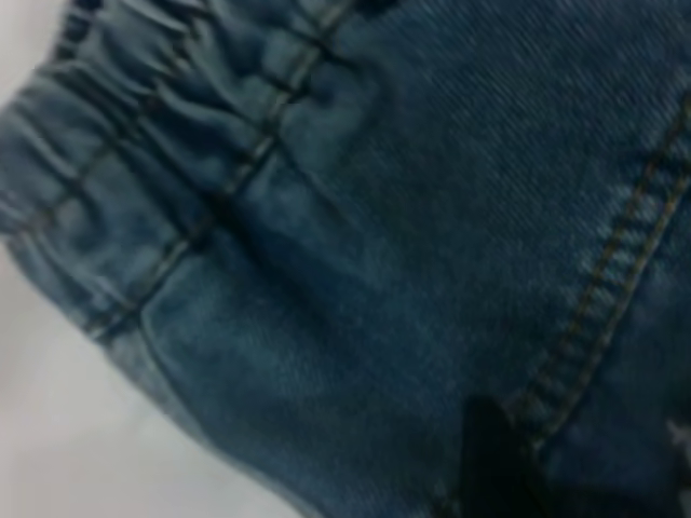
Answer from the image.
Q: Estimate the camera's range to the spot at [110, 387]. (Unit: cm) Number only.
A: 19.0
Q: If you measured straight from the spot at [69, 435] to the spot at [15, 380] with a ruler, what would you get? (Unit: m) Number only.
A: 0.023
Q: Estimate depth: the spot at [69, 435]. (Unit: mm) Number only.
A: 196
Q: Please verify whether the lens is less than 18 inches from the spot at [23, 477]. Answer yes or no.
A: Yes.
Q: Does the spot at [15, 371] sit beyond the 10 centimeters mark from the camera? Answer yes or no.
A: Yes.
